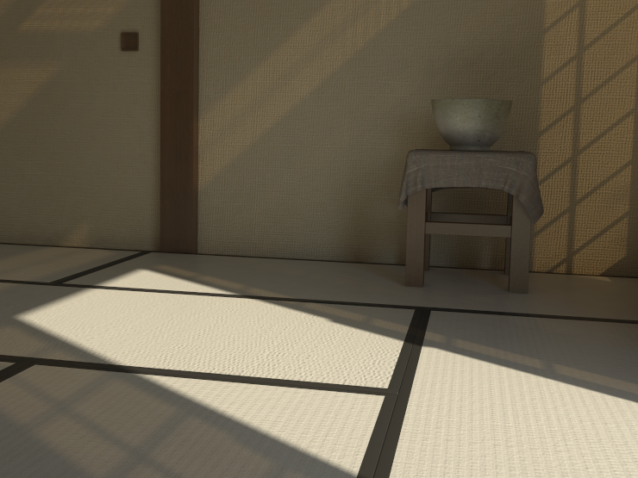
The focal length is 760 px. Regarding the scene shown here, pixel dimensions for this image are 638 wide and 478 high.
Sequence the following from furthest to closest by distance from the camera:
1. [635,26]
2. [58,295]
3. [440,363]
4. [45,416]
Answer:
[635,26], [58,295], [440,363], [45,416]

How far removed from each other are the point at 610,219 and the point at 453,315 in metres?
1.39

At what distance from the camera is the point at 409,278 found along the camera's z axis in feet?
10.9

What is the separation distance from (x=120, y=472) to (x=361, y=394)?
26.5 inches

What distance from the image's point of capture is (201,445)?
5.21 ft

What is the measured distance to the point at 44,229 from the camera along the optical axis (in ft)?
14.4

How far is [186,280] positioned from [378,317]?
1008 mm

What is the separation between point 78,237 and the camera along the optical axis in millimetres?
4343

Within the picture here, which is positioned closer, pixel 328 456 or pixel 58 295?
pixel 328 456

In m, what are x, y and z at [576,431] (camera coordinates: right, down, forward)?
(0.57, 0.43, 1.71)

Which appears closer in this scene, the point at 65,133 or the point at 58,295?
the point at 58,295

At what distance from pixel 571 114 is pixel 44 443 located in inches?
118

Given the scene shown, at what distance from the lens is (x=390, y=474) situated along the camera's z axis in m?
1.48

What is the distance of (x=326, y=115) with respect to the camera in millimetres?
3971

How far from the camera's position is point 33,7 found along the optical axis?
4225 mm

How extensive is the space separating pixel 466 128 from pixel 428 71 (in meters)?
0.66

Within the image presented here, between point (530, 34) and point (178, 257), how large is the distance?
2.10 m

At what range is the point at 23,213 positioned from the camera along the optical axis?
4393 mm

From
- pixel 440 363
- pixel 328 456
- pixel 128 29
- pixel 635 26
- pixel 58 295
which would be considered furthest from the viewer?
pixel 128 29

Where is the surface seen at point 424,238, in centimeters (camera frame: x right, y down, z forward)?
(45, 0, 330)

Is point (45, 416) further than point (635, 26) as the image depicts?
No

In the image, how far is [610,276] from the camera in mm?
3693

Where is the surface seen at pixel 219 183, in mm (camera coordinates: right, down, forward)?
(-540, -300, 4134)
